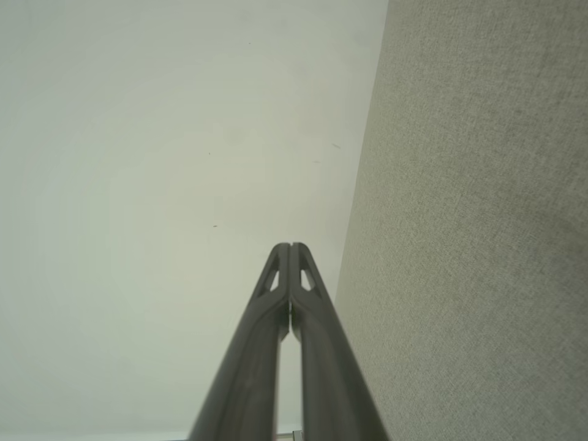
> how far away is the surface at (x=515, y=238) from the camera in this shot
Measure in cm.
14.3 cm
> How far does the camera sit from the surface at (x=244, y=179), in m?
0.587 m
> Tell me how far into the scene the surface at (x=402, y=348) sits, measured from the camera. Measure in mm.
248 mm
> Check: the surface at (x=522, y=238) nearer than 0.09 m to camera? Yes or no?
No
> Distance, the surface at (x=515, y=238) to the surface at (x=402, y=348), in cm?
14.5 cm
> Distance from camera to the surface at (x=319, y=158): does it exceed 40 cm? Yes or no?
Yes
